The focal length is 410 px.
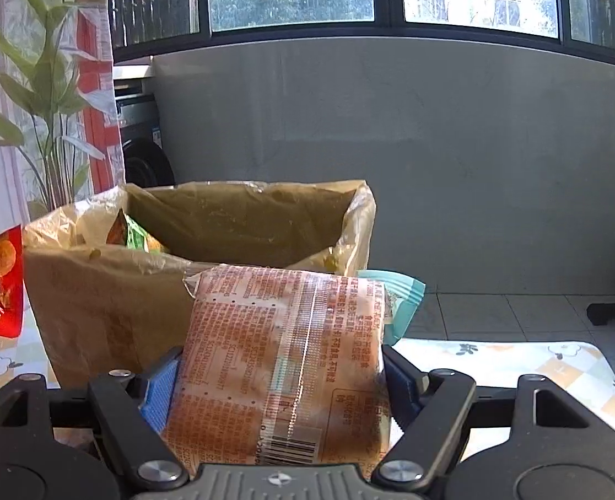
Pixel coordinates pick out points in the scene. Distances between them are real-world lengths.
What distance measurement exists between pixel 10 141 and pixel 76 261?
49.5 cm

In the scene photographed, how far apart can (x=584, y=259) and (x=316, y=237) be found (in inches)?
60.65

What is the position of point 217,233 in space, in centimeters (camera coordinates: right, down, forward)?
(-9.9, -1.8, 45.0)

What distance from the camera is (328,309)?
0.413ft

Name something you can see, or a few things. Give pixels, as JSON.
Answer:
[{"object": "clear-wrapped bread pack", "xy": [283, 362]}]

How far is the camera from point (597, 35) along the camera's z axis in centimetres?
121.3

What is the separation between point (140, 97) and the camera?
4.354 feet

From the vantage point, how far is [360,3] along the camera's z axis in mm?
1365

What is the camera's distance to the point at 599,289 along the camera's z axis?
58.16 inches

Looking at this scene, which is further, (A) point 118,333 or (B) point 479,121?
(B) point 479,121

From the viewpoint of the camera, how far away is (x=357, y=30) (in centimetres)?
138.2

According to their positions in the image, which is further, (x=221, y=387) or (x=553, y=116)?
(x=553, y=116)

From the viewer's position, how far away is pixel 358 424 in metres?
0.107

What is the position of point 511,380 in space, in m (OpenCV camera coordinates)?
(0.252, 0.158, 0.443)

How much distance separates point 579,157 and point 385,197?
2.627 feet

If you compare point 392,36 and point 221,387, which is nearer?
point 221,387

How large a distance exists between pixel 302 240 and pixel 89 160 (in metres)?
0.594

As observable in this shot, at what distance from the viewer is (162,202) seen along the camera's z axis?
0.462 meters
